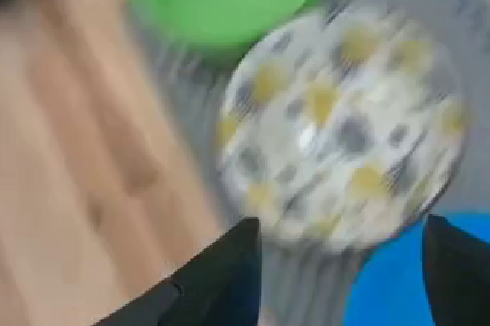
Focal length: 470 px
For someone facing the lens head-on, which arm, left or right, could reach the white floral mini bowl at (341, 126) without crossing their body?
left
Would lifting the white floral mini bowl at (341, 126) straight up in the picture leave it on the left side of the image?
no
